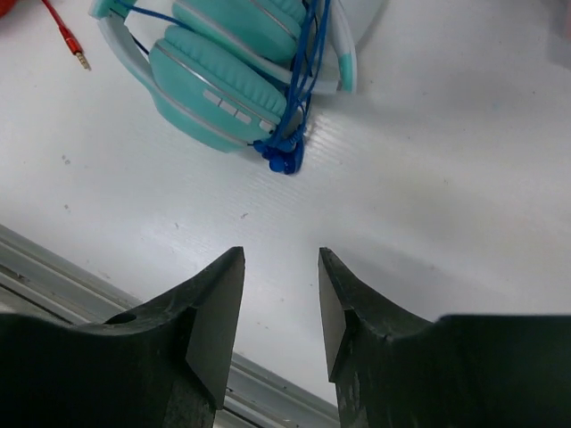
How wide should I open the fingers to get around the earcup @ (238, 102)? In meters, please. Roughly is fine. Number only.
0.04
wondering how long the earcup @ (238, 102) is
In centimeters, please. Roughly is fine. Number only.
8
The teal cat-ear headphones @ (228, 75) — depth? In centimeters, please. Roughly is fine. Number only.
19
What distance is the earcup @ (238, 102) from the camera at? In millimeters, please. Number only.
197
